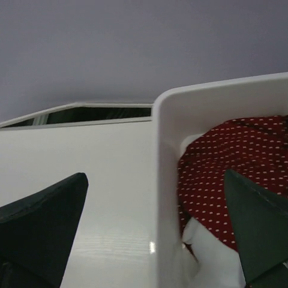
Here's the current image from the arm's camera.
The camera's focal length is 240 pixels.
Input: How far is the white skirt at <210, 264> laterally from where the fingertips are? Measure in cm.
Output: right 8.1cm
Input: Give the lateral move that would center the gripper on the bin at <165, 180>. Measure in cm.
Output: right 0.9cm
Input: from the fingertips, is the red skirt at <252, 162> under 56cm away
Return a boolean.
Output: true
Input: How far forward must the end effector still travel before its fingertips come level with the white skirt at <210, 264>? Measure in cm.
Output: roughly 1.6cm
